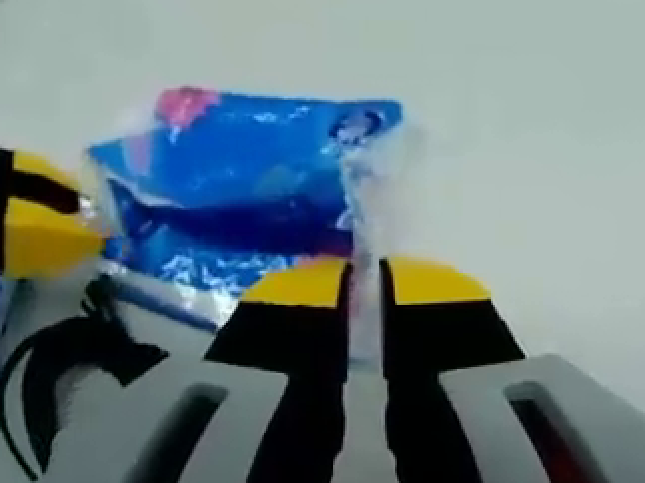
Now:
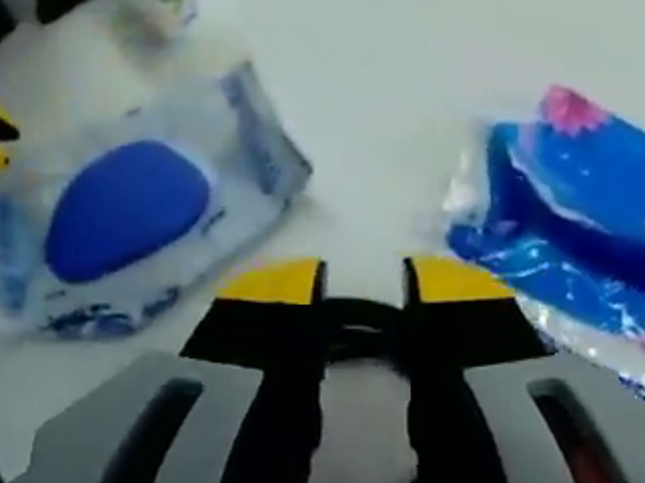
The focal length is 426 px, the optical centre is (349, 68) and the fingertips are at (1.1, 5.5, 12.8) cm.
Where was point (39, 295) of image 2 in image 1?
out of view
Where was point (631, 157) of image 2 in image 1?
[244, 126]
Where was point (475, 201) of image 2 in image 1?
[111, 218]
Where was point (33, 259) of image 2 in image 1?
out of view
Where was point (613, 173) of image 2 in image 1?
[223, 148]
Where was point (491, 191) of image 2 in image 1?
[118, 204]
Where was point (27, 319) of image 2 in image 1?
out of view
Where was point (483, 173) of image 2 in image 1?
[107, 191]
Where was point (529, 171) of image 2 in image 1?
[122, 177]
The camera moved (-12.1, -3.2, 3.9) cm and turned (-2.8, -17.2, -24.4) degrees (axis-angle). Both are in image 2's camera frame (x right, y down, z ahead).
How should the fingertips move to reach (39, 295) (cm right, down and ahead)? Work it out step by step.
Same point in image 1: out of view, so can't triangulate
Depth by eye ≈ 15.5 cm
Right of the camera ≈ -16.4 cm
Down from the camera ≈ 12.0 cm
From the fingertips = (right, down, depth) - fingertips = (-16.4, 12.0, 15.5) - (1.1, 5.5, 12.8) = (-17.5, 6.5, 2.7) cm
Between the fingers? no
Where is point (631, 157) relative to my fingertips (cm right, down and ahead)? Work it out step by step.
Same point in image 1: (244, 126)
Lens distortion: too large to triangulate
Depth by eye ≈ 15.6 cm
Right of the camera ≈ 12.5 cm
Down from the camera ≈ 3.9 cm
From the fingertips = (right, down, depth) - fingertips = (12.5, 3.9, 15.6) - (1.1, 5.5, 12.8) = (11.4, -1.6, 2.8) cm
Between the fingers? no
